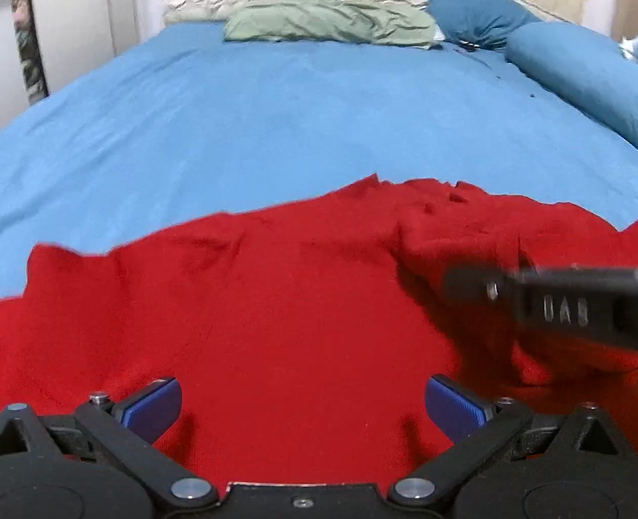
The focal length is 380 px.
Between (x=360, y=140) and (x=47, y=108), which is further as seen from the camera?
(x=47, y=108)

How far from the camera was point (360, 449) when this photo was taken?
0.485ft

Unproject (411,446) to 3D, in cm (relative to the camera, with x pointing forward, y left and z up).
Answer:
(14.9, -4.1, -8.1)

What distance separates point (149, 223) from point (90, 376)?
5.33 inches

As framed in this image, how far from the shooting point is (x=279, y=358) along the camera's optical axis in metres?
0.182

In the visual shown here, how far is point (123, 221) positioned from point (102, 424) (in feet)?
0.738

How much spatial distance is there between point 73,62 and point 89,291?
115.0 cm

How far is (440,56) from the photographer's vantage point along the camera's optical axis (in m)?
0.907

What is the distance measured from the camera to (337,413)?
0.161m

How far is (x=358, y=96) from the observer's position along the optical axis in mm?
532

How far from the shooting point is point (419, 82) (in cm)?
64.6

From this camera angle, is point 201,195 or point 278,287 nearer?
point 278,287

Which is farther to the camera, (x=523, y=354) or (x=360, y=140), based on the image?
(x=360, y=140)

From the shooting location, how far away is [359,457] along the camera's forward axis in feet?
0.475

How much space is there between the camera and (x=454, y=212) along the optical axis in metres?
0.286

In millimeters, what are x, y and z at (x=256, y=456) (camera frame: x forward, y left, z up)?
(142, 26, -82)

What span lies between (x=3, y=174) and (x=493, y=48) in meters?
1.445

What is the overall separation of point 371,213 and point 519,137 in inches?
13.74

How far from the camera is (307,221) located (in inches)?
10.65

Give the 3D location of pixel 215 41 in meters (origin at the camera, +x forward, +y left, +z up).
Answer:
(0.929, 0.284, 0.629)

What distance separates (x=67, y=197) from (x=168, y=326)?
207 millimetres

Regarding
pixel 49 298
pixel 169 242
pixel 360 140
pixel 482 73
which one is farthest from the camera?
pixel 482 73

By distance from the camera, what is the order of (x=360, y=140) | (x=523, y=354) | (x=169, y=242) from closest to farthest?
(x=523, y=354) → (x=169, y=242) → (x=360, y=140)
